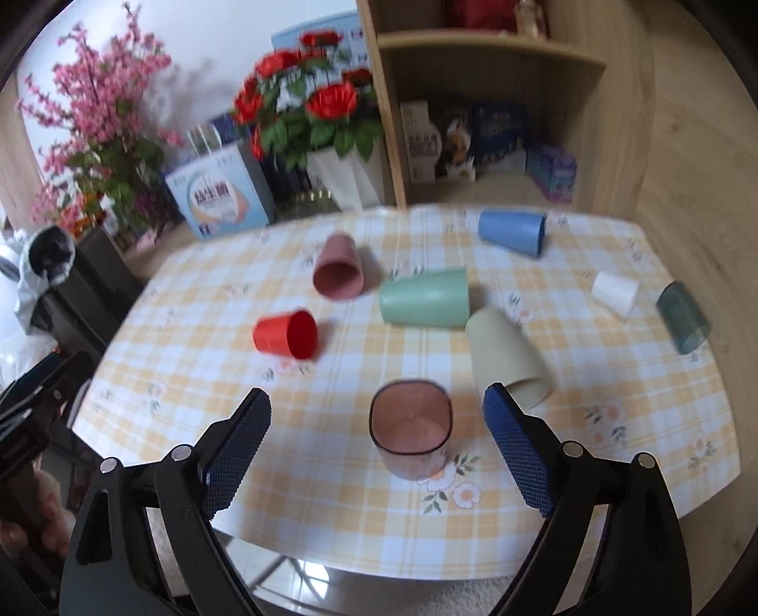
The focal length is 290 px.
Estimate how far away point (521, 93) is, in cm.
56.2
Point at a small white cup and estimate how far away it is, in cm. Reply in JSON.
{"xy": [614, 292], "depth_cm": 29.5}
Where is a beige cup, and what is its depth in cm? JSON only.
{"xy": [503, 356], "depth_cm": 25.3}
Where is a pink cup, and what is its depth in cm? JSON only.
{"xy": [338, 272], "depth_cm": 45.1}
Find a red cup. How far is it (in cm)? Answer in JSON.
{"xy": [290, 334], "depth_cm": 34.3}
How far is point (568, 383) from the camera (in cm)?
27.7
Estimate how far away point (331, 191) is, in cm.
57.8
